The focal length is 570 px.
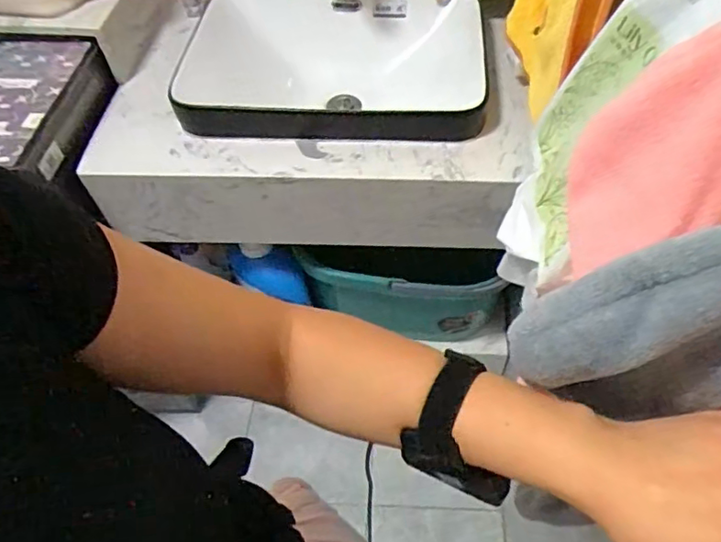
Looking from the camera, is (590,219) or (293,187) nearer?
(590,219)

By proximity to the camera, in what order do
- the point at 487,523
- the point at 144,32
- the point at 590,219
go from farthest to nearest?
the point at 487,523, the point at 144,32, the point at 590,219

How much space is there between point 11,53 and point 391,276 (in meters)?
0.604

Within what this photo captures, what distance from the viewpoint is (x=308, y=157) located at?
2.543 ft

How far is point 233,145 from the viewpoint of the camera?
771mm

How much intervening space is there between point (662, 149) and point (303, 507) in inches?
14.76

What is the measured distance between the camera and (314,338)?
352 mm

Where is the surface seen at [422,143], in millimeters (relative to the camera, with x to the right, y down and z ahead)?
(87, -176, 779)

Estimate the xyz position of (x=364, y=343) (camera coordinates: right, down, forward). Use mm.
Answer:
(3, 44, 352)

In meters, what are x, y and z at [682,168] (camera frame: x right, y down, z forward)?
(0.191, -0.061, 0.322)

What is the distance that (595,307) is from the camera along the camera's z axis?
273 millimetres

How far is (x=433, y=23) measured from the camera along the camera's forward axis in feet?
2.913

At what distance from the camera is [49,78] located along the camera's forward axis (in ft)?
2.363

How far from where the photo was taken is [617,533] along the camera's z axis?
11.02 inches

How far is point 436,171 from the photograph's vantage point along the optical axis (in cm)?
75.7

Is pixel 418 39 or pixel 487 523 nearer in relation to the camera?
pixel 418 39

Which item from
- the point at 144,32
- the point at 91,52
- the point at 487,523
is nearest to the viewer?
the point at 91,52

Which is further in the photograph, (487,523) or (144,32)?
(487,523)

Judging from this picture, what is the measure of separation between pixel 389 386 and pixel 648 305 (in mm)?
150

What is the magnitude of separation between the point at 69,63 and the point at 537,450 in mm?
726

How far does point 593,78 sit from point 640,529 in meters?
0.384

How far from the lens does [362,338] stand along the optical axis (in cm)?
35.8

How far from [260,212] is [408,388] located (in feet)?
1.738
